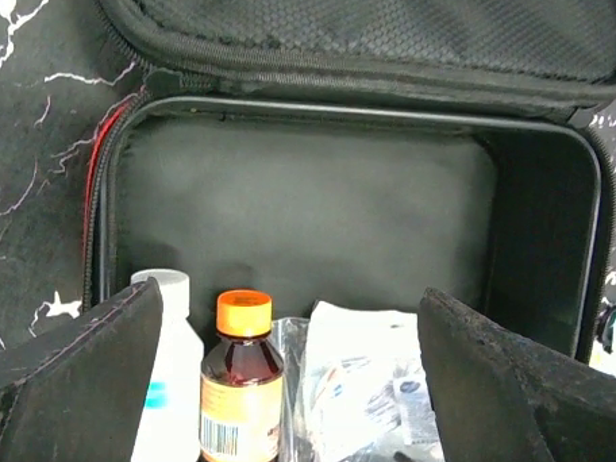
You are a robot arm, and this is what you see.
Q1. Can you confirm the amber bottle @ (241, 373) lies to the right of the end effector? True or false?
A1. False

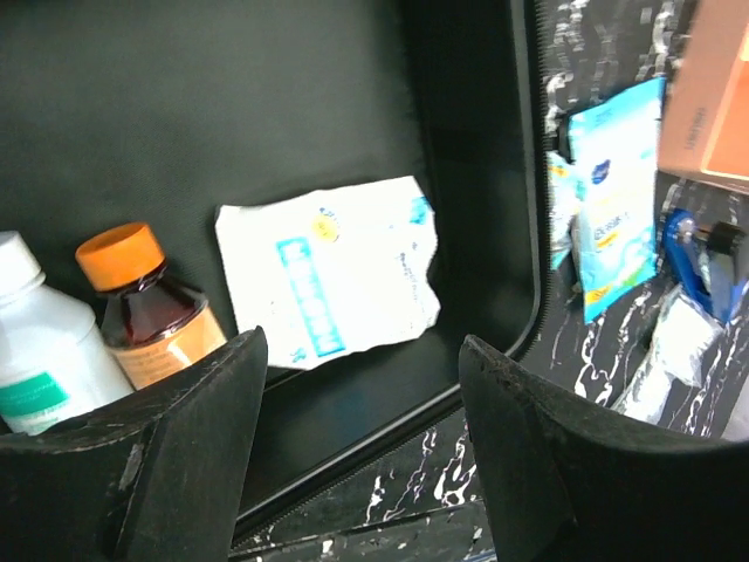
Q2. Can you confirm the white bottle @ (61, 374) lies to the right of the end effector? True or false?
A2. False

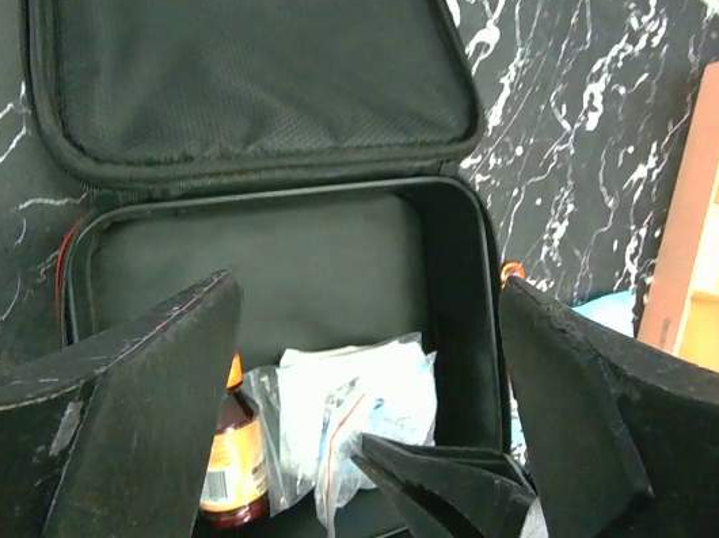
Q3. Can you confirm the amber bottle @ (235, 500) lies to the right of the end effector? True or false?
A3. False

